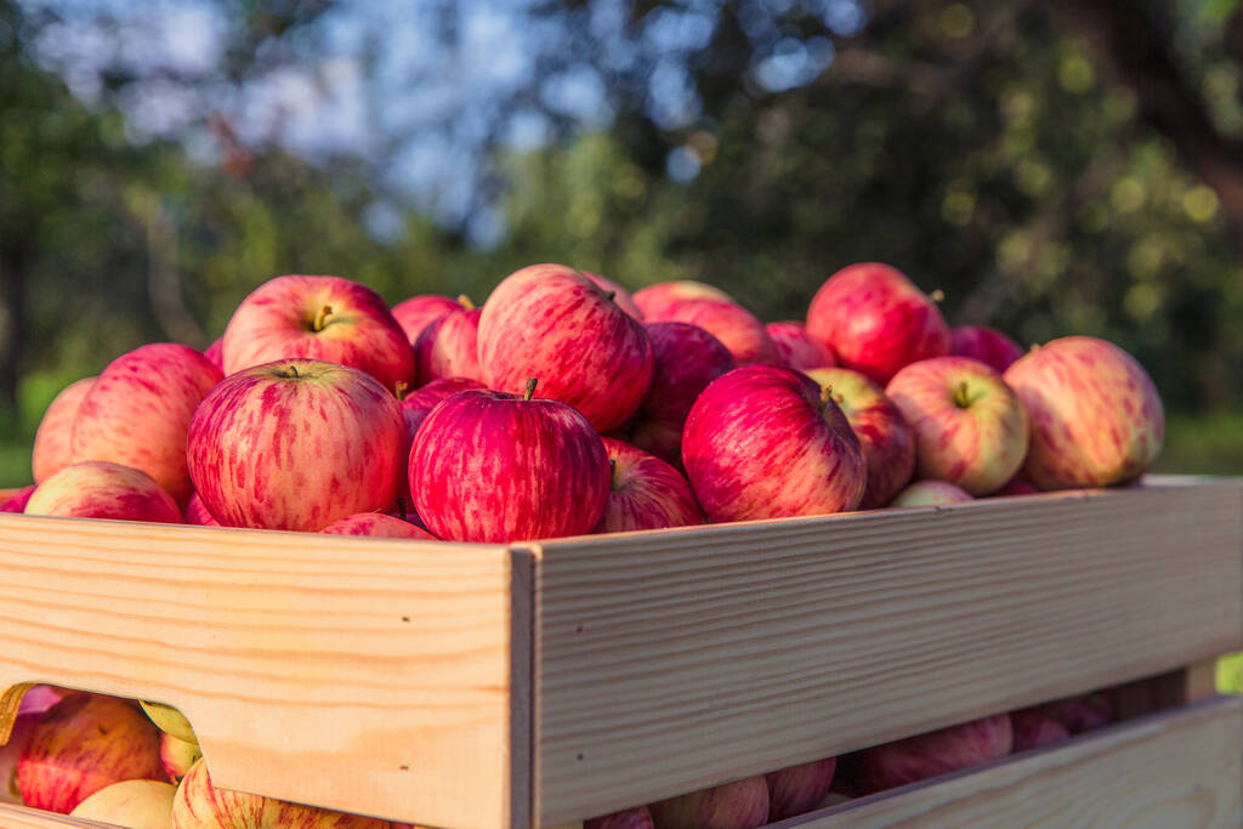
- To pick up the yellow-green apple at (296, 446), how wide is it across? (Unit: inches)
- Roughly 2.9 in.
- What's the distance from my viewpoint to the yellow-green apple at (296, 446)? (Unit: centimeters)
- Estimated at 59.9 cm.
